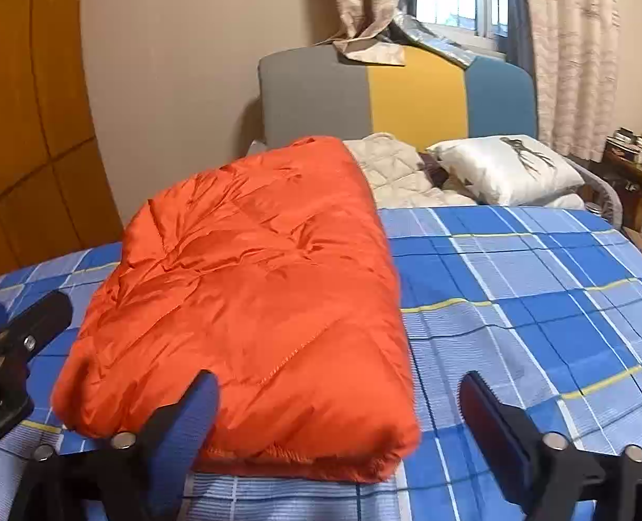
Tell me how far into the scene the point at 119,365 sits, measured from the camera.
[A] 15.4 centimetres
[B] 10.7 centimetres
[A] 15.4 centimetres
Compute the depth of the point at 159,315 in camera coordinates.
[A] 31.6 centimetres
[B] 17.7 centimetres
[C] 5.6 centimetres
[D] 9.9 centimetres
[B] 17.7 centimetres
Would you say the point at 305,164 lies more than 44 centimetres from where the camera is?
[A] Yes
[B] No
[B] No
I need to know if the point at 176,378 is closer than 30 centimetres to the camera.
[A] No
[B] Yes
[B] Yes
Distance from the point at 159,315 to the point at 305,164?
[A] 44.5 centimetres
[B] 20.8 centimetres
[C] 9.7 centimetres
[B] 20.8 centimetres
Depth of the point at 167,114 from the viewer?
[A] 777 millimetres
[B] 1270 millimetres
[B] 1270 millimetres
